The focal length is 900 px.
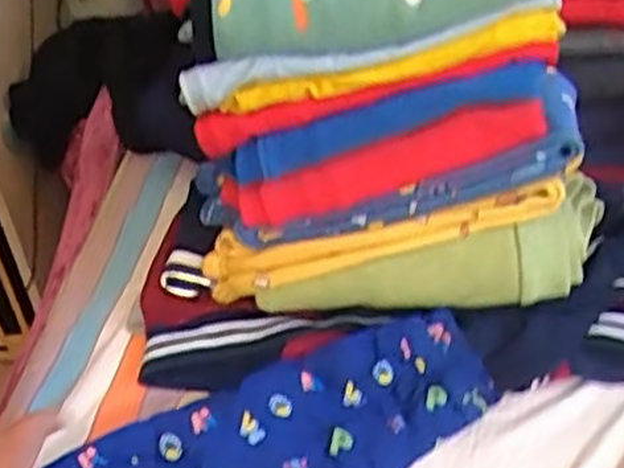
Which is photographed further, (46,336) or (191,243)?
(46,336)

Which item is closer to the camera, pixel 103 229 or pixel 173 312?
pixel 173 312

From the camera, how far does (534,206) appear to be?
0.663 meters

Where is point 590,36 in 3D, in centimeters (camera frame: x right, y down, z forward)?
(25.6, -18.0, 84.9)

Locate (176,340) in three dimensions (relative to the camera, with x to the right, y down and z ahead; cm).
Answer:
(-10.9, 8.6, 71.9)

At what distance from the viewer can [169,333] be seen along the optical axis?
2.346 ft

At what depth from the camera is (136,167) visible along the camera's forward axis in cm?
97.5

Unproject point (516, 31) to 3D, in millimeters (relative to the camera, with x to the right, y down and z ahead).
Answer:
(145, -143, 655)

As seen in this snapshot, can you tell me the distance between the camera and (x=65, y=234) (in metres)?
0.965

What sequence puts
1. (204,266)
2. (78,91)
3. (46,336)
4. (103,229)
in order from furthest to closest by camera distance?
(78,91) > (103,229) > (46,336) > (204,266)

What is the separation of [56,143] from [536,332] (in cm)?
70.8

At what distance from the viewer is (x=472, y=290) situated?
67.5cm

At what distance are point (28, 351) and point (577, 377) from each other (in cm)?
49.2

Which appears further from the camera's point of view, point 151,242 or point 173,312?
point 151,242

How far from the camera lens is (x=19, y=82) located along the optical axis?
1.131 meters

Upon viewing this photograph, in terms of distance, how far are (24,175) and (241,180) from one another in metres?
0.564

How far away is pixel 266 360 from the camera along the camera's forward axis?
0.686 m

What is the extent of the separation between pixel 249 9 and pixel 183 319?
246 mm

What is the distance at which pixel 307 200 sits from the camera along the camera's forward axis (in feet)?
2.227

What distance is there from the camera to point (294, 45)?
2.091 feet

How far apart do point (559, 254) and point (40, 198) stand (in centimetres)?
74.1

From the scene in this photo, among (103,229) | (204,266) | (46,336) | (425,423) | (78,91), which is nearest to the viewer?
(425,423)

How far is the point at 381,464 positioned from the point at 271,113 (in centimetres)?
25.9
